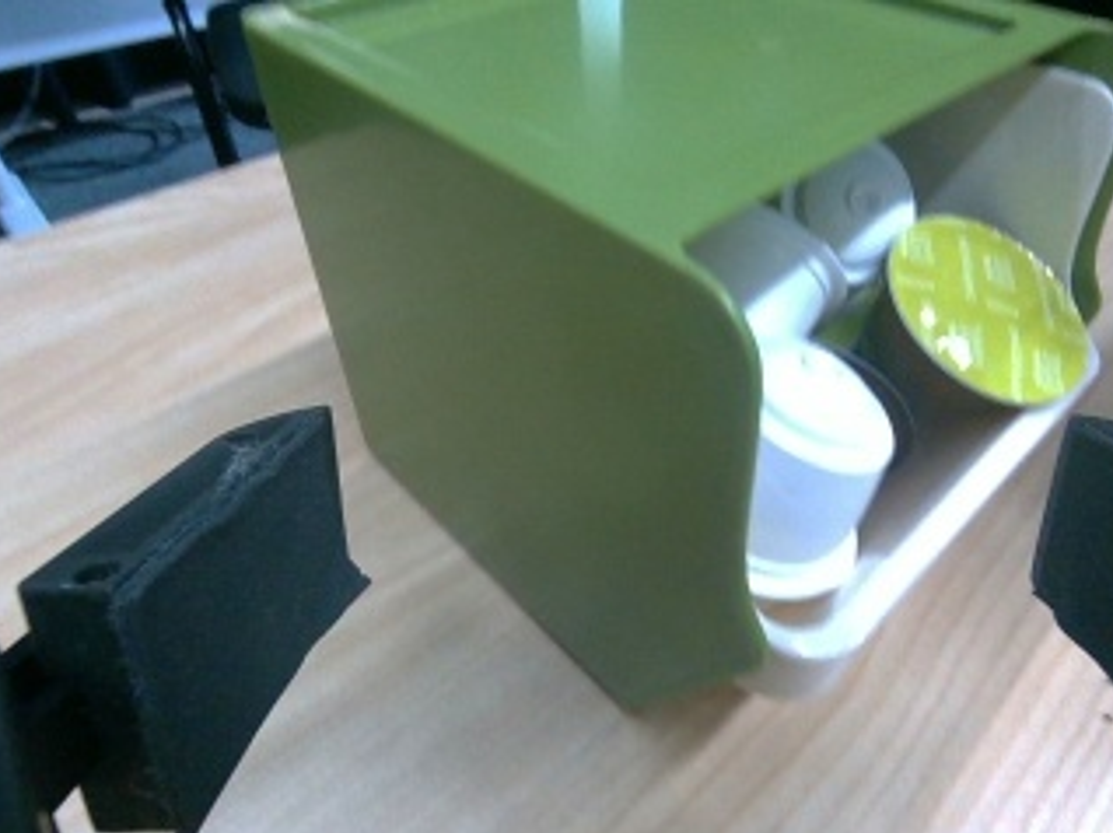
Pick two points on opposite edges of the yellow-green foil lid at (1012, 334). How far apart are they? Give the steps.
Real size ≈ 5.1 cm
Edge pixels: (909, 232), (1068, 390)
Apparent size = sqrt((1068 - 909)^2 + (390 - 232)^2) = 224 px
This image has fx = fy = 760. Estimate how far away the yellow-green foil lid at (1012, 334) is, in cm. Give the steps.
Distance from the camera = focal length * real size / apparent size = 760 * 5.1 / 224 = 17.3 cm
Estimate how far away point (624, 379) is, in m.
0.113
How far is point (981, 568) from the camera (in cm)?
21.7
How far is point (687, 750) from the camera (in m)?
0.178
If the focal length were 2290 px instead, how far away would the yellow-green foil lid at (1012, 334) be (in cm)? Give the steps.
Distance from the camera = focal length * real size / apparent size = 2290 * 5.1 / 224 = 52.1 cm
